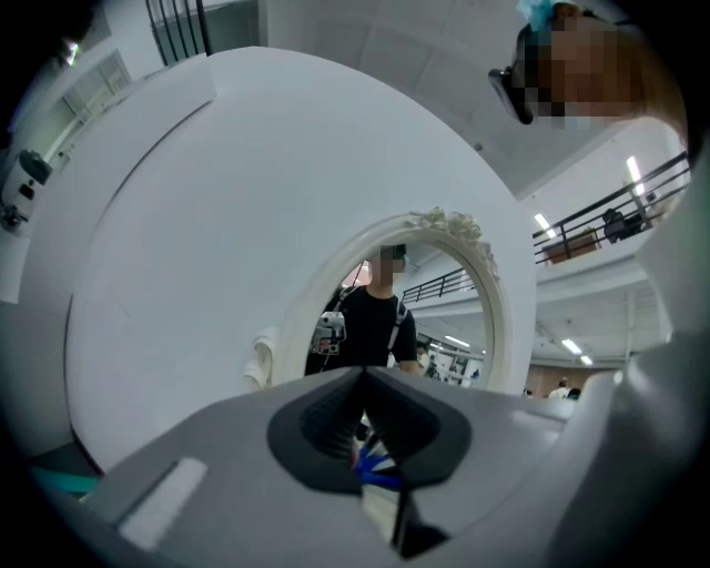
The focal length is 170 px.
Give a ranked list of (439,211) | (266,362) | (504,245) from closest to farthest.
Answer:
(266,362) → (439,211) → (504,245)

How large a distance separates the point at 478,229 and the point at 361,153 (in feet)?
1.223

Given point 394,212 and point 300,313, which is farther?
point 394,212

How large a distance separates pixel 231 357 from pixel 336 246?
276 mm

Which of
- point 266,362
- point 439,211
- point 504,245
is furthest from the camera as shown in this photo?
point 504,245

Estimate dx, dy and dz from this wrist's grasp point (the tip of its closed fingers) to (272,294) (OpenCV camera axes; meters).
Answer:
(-0.159, -0.035, 0.163)

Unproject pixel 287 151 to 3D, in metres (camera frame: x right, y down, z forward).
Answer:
(-0.186, -0.347, 0.350)

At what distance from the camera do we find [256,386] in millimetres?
229

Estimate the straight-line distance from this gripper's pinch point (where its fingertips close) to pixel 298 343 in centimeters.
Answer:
19.0

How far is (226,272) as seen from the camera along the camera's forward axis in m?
0.265

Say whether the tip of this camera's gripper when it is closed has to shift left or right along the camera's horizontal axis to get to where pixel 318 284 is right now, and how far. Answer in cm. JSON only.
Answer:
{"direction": "left", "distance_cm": 7.7}

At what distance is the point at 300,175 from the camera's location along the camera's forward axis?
332 mm

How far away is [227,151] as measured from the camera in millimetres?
325

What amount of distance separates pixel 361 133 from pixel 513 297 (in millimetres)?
711

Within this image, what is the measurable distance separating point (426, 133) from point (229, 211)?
2.509 feet

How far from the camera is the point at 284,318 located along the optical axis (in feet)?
0.879

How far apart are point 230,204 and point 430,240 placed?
473 mm

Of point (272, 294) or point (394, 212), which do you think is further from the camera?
point (394, 212)

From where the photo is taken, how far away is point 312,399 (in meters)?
0.066

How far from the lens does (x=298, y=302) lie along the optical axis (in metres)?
0.273

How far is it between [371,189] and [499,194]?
2.159ft

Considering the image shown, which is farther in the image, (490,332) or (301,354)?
(490,332)

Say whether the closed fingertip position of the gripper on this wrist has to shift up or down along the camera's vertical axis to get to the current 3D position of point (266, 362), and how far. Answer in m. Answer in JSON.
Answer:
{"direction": "down", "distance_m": 0.077}

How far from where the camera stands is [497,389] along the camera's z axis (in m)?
0.325

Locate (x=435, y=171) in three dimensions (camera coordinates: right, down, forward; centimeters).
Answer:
(24.6, -36.4, 45.4)

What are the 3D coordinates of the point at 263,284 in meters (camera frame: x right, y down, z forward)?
(-0.169, 0.001, 0.273)

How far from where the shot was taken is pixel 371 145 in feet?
1.355
